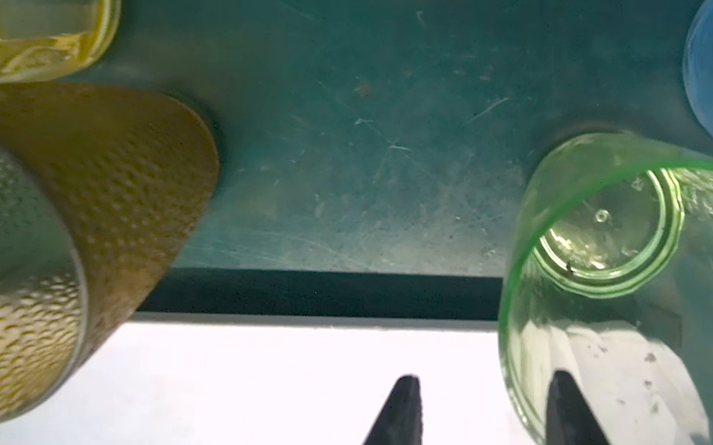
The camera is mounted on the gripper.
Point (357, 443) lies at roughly 216 millimeters from the camera.
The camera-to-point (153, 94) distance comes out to 179 millimeters.
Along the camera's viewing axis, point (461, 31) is 159 millimeters out.
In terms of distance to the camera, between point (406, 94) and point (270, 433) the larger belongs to point (270, 433).
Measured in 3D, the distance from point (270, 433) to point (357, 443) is 35 millimeters.
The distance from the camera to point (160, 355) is 225 millimeters.
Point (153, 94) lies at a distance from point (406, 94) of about 84 millimeters.
